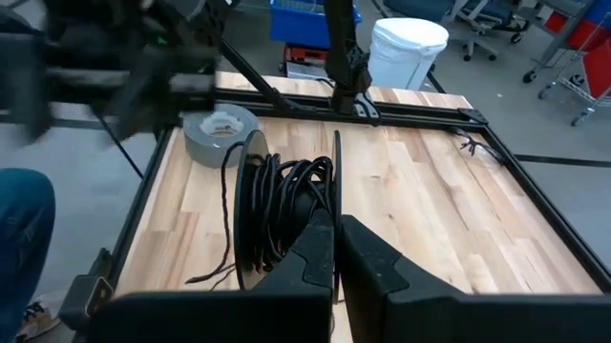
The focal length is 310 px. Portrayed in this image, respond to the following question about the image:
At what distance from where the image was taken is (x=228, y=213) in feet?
1.604

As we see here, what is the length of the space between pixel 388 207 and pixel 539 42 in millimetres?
4629

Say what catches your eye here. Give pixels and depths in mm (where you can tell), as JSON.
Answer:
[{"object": "small black disc spool", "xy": [287, 204], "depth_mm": 126}, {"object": "slack strand", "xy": [227, 224]}, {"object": "wide grey tape roll", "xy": [221, 134]}, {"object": "white bin", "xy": [410, 48], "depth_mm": 1658}]

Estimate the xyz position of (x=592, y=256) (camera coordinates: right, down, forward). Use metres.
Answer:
(0.480, 0.141, 0.515)

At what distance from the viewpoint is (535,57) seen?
11.672 feet

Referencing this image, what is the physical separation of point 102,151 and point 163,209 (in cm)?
136.8

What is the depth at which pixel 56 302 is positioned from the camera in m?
1.024

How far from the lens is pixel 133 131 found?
0.682ft

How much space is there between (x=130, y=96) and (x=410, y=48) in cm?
172.1

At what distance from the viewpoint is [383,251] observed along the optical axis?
7.5 cm

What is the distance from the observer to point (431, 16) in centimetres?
241.9

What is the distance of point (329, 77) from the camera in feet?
2.165

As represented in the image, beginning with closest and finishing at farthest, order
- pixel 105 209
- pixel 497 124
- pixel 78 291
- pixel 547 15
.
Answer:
pixel 78 291, pixel 105 209, pixel 497 124, pixel 547 15

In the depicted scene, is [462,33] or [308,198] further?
[462,33]

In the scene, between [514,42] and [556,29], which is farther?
[514,42]

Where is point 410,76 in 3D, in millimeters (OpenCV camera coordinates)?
(620, -575, 1833)

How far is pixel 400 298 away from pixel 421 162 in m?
0.642

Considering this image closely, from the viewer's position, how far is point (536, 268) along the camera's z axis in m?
0.500
